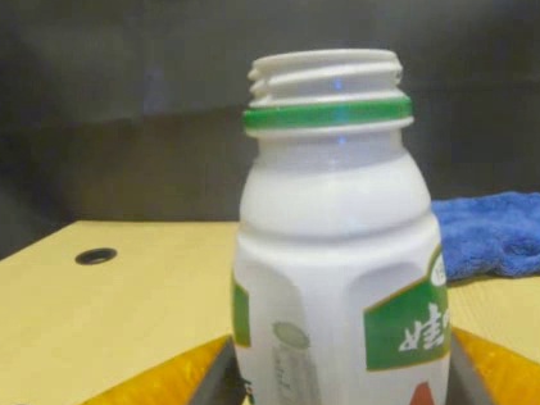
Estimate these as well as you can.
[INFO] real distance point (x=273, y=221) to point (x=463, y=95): 39 centimeters
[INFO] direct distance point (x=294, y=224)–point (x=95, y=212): 49 centimeters
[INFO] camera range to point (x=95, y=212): 51 centimeters
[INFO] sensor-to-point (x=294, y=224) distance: 8 centimeters
